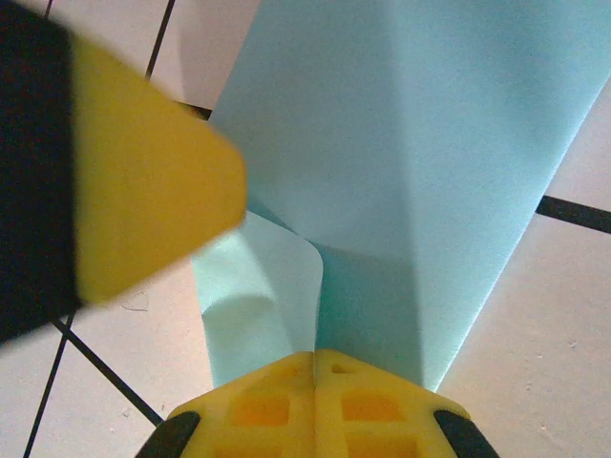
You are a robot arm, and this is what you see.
Comparing the spot at pixel (32, 204) with the spot at pixel (296, 407), the object at greater depth is the spot at pixel (296, 407).
In the depth comparison of the spot at pixel (250, 120) and the spot at pixel (80, 370), the closer one is the spot at pixel (250, 120).
By my estimate, the spot at pixel (335, 47) is 4.1 inches from the camera.
The spot at pixel (200, 255) has a depth from the camera of 4.7 inches.
The camera is separated from the spot at pixel (137, 403) by 5.1 inches.
